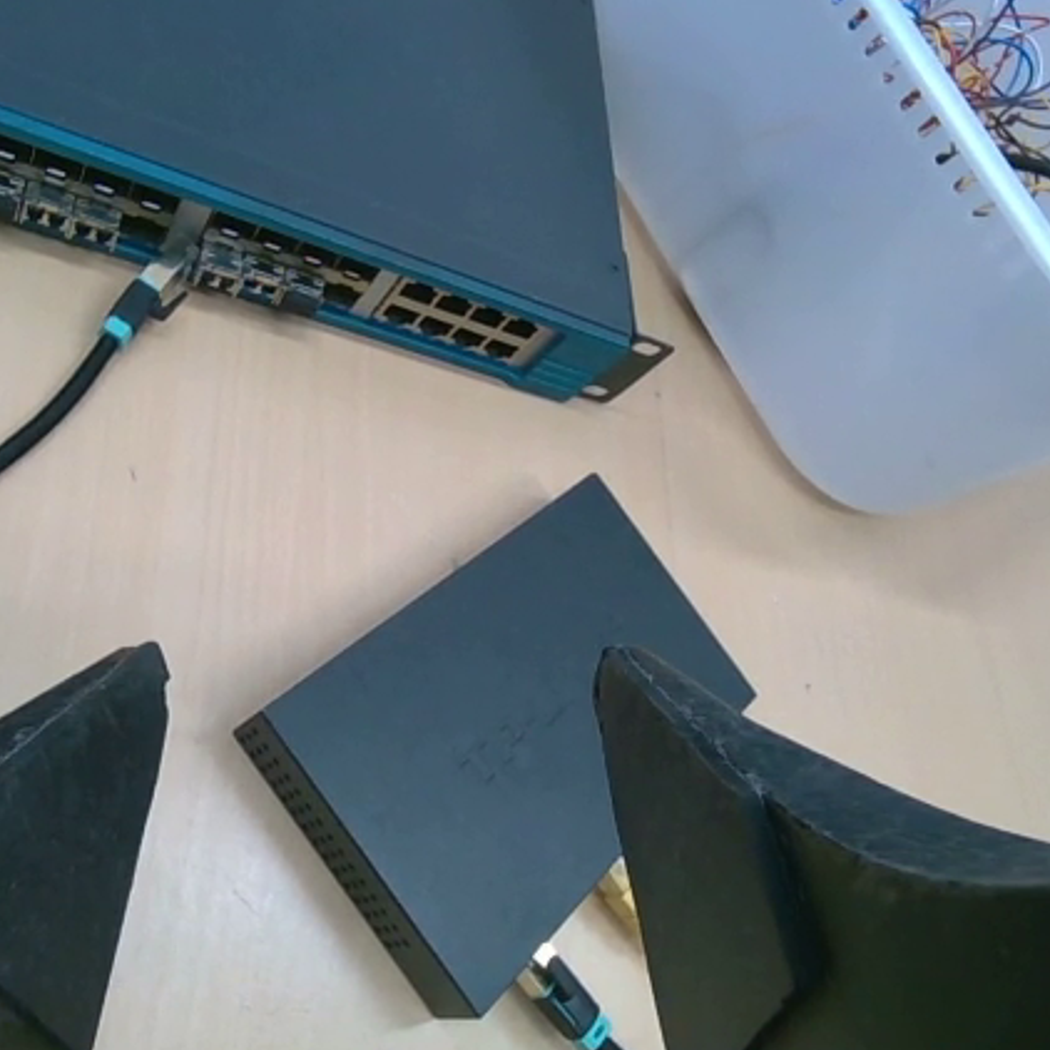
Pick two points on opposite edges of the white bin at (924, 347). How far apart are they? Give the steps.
Actual size: about 19.7 cm
Opposite edges: (903, 6), (903, 508)
Size in pixels = 508 - 6 = 502 px
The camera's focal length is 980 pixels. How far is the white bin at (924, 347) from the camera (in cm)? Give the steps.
Depth = focal length * actual size / size in pixels = 980 * 19.7 / 502 = 38.5 cm
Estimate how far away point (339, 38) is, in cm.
34.3
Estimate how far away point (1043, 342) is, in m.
0.329
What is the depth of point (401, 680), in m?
0.276
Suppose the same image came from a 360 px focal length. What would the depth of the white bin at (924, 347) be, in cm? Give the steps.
Depth = focal length * actual size / size in pixels = 360 * 19.7 / 502 = 14.1 cm
